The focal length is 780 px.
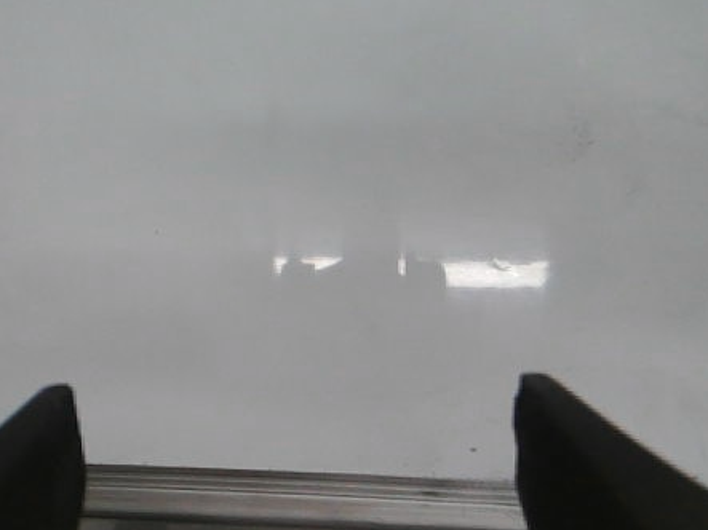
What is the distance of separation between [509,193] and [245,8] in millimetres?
121

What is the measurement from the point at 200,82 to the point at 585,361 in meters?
0.177

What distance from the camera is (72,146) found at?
0.296 m

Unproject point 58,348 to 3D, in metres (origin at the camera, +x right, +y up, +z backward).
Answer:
(-0.115, -0.033, -0.302)

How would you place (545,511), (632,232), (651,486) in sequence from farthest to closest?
1. (632,232)
2. (545,511)
3. (651,486)

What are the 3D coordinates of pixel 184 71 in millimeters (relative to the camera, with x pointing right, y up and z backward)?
(-65, 74, -293)

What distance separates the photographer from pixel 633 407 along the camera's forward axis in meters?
0.296

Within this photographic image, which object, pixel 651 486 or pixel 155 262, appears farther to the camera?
pixel 155 262

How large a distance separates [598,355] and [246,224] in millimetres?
138

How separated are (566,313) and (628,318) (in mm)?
22

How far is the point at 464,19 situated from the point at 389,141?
0.052 metres

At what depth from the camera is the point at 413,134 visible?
293mm

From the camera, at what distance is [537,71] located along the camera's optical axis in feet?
0.950

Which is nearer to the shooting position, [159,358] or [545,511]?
[545,511]

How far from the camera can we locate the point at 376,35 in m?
0.291

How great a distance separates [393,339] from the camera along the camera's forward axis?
29.8 cm

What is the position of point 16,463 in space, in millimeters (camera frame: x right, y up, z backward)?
(-39, -23, -91)

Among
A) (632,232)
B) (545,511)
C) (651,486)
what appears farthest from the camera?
(632,232)

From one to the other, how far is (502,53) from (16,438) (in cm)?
23.8

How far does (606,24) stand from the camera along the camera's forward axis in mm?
288

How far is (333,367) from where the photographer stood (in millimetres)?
299

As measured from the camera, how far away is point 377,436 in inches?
11.81
